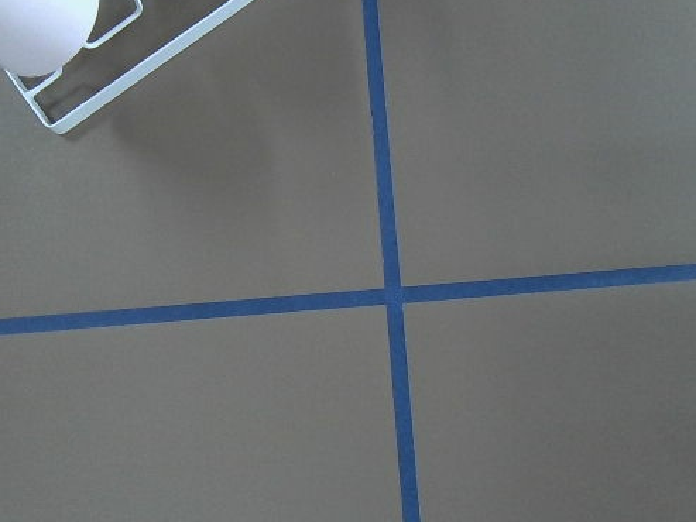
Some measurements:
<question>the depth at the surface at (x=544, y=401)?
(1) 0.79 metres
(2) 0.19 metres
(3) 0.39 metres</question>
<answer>3</answer>
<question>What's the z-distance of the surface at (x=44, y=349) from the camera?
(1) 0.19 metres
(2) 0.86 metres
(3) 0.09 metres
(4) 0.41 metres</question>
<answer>4</answer>
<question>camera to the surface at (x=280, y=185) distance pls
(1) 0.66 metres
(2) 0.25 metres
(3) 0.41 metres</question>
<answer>3</answer>
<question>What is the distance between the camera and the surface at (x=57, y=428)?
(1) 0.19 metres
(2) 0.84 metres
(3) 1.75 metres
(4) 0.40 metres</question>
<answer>4</answer>
